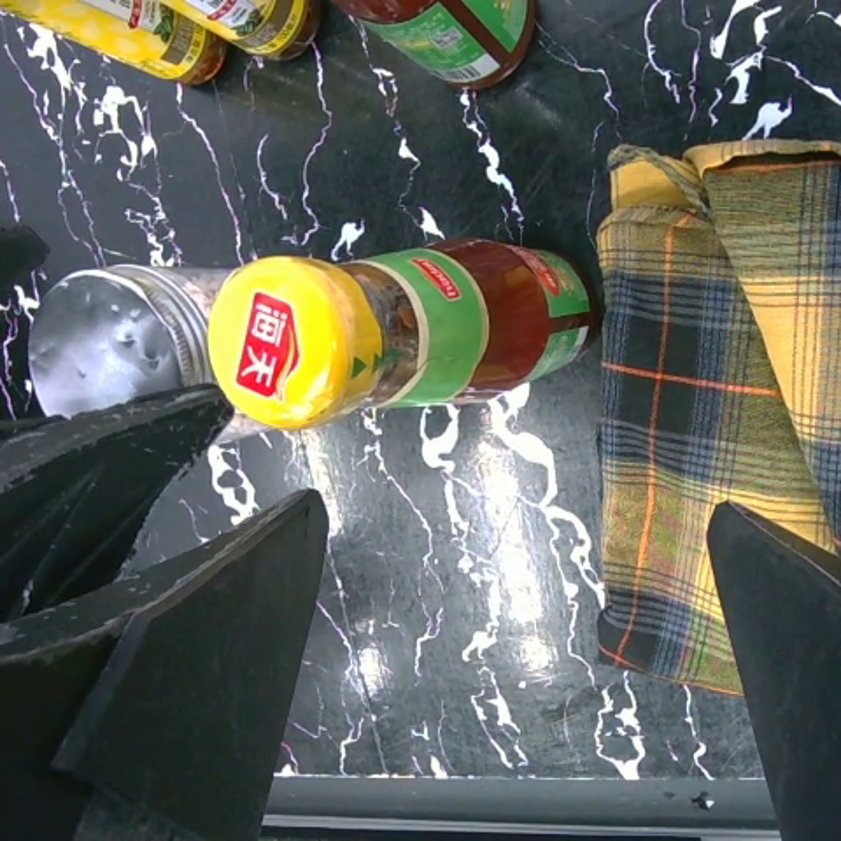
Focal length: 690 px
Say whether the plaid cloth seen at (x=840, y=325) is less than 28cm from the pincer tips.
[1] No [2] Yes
[2]
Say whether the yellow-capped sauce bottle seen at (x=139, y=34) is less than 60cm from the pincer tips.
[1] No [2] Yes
[2]
